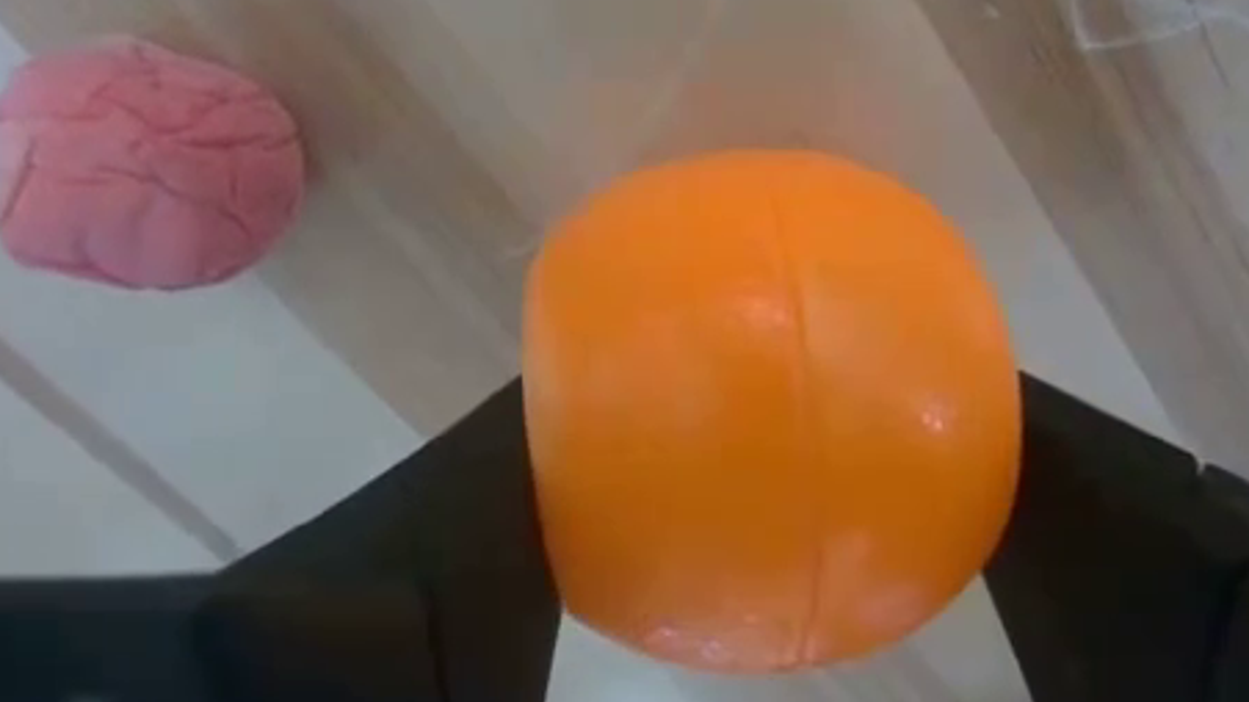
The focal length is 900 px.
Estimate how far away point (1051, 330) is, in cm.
12.2
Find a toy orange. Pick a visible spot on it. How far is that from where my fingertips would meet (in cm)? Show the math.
Where the fingertips would meet: at (768, 385), depth ≈ 10.9 cm
Toy orange: at (772, 388), depth ≈ 7.2 cm
Forward = object depth - fingertip depth = 7.2 - 10.9 = -3.7 cm
Right of the fingertips ≈ -0.3 cm
Down from the fingertips ≈ -0.6 cm
Total distance = sqrt(forward^2 + right^2 + down^2) = sqrt((-3.7)^2 + (-0.3)^2 + (-0.6)^2) = 3.8 cm
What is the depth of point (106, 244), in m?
0.094
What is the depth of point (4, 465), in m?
0.137
